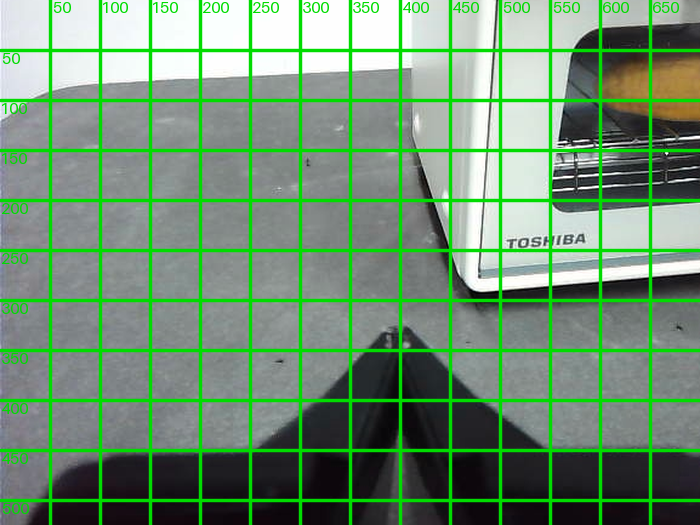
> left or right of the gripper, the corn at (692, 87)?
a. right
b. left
a. right
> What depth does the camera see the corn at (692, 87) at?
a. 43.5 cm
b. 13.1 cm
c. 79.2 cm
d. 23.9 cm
d. 23.9 cm
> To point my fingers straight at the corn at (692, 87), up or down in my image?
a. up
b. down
a. up
